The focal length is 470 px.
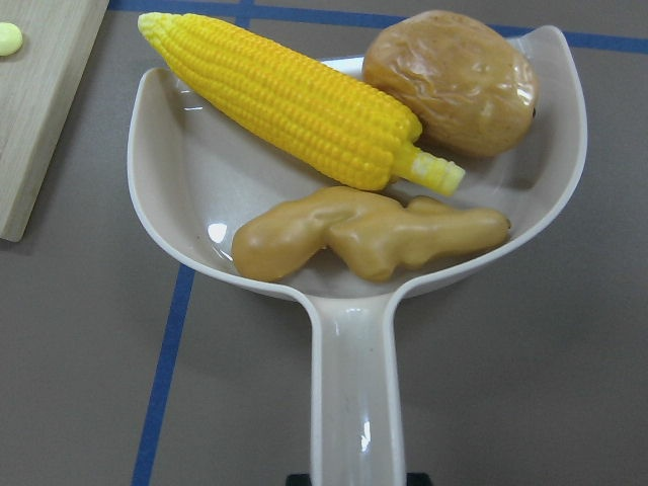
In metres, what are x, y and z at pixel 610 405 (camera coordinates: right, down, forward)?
(0.144, 0.081, 0.237)

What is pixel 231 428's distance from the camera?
0.828ft

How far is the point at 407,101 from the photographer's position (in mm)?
221

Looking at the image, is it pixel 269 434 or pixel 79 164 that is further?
pixel 79 164

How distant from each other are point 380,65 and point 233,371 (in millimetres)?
176

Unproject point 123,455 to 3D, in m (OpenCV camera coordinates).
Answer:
(-0.109, 0.114, 0.255)

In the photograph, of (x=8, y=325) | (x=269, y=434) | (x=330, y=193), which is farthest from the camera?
(x=8, y=325)

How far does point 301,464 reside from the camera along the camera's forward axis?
24.5cm

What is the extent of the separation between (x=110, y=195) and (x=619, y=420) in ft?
1.010

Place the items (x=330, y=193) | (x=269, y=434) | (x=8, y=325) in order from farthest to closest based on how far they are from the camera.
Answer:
(x=8, y=325) > (x=269, y=434) > (x=330, y=193)

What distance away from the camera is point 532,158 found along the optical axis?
23.5cm

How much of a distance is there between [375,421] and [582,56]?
0.830 ft

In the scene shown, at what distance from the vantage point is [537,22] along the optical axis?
0.287 metres

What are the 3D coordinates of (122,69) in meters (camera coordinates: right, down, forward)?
(-0.133, -0.116, 0.308)

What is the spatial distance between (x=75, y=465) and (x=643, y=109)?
0.375 metres

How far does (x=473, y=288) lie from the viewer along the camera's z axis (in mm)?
256

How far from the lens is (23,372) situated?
27.0 cm

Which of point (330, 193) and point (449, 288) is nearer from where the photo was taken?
point (330, 193)

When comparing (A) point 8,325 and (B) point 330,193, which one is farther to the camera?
(A) point 8,325

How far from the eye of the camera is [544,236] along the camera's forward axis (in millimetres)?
258

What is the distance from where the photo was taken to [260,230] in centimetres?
21.8

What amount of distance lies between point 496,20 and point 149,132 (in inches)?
8.57

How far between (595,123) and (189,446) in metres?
0.289
